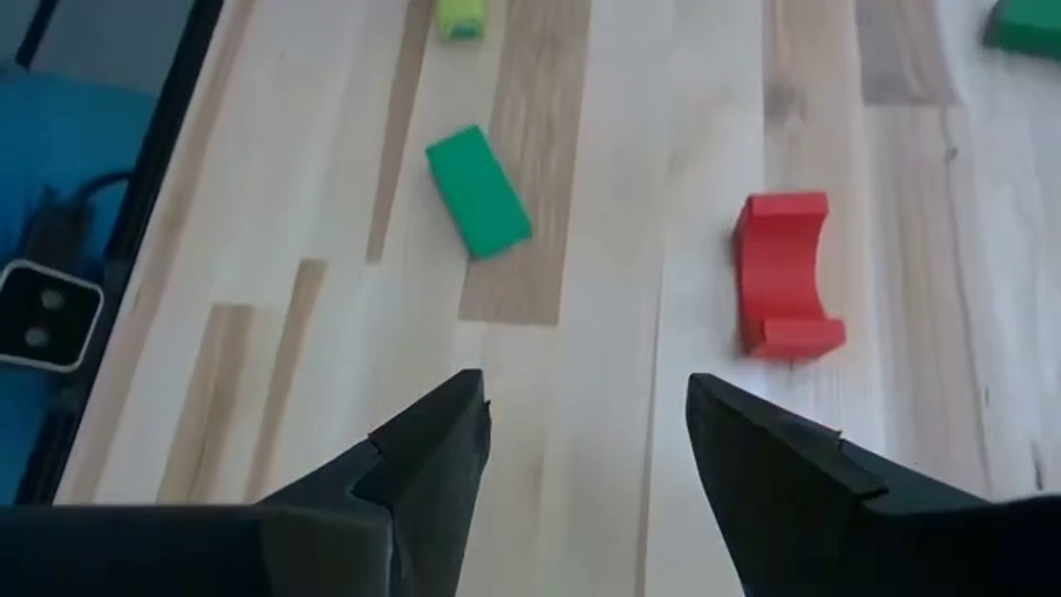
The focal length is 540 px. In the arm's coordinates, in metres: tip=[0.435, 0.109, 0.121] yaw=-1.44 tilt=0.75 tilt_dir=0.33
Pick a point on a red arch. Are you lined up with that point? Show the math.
Red arch: pixel (789, 330)
Going straight down, the gripper lands at: (616, 451)
Gap right in the image: about 0.064 m
Gap up in the image: about 0.038 m
Image right, in the arm's axes = (cos(yaw), sin(yaw)) = (cos(-1.44), sin(-1.44)) = (0.130, -0.991)
Image up, in the arm's axes = (-sin(yaw), cos(yaw)) = (0.991, 0.130)
Move = gap right * image right + gap up * image up = 0.064 * (0.130, -0.991) + 0.038 * (0.991, 0.130) = (0.046, -0.058) m
New position = tip + move = (0.435, 0.109) + (0.046, -0.058) = (0.481, 0.051) m
Length of the move = sqrt(0.046^2 + (-0.058)^2) = 0.074 m
Lined up (within 0.02 m)? 0.074 >= 0.02, so no
